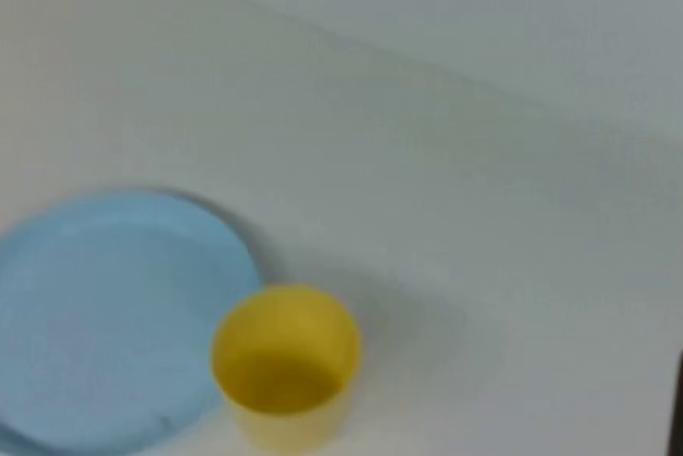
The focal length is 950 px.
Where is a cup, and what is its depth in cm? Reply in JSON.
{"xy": [288, 365], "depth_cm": 54.4}
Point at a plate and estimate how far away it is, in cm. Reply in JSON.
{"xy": [93, 324], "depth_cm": 57.0}
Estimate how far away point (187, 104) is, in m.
0.690
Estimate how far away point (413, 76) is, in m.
0.714
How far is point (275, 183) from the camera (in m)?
0.647
